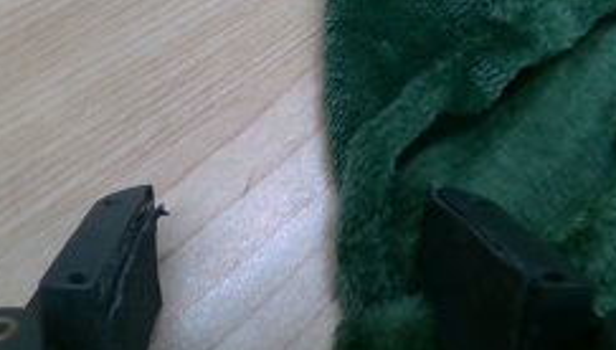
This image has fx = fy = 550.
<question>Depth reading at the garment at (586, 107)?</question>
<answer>~10.8 centimeters.</answer>
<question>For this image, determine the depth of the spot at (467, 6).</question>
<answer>~10.7 centimeters.</answer>
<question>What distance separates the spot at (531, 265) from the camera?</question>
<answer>~7.3 centimeters.</answer>
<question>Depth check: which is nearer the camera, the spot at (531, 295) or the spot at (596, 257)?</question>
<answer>The spot at (531, 295).</answer>
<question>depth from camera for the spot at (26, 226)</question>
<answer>~10.6 centimeters.</answer>
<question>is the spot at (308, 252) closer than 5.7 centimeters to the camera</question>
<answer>No.</answer>
